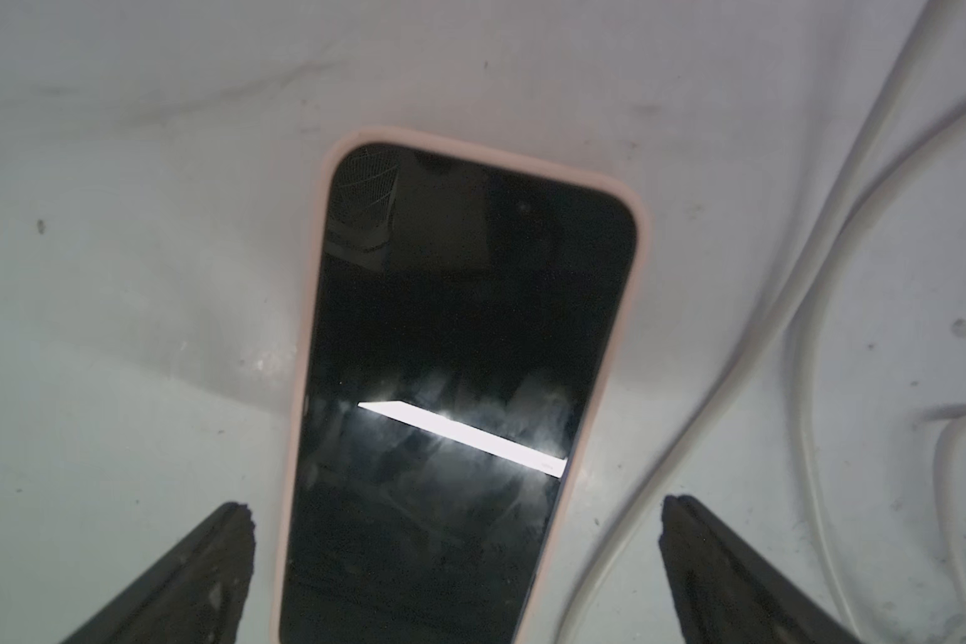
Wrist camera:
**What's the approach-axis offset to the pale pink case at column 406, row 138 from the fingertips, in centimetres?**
3.6 centimetres

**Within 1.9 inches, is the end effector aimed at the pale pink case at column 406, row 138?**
no

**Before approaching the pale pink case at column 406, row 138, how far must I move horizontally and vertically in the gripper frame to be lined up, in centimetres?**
left: 0.8 centimetres, then up: 7.1 centimetres

